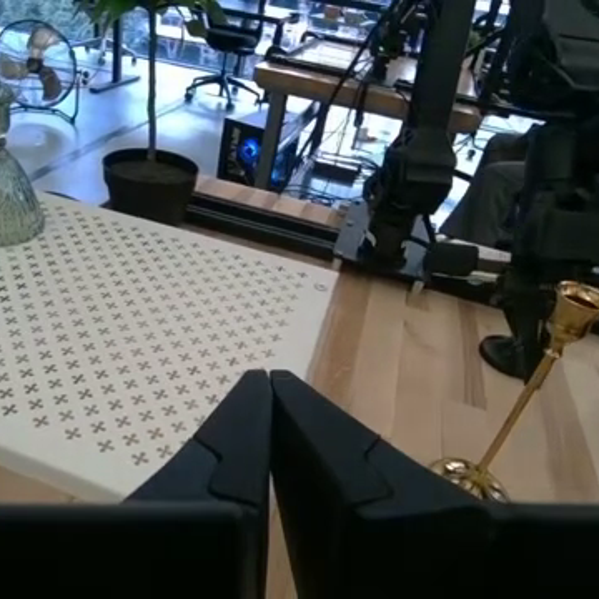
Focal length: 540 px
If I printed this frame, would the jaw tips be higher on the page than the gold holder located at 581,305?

no

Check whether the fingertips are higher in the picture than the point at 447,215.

no

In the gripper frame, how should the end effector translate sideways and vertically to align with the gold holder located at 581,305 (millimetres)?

208 to the right, then 56 down

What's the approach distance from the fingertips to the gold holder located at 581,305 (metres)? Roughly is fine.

0.21

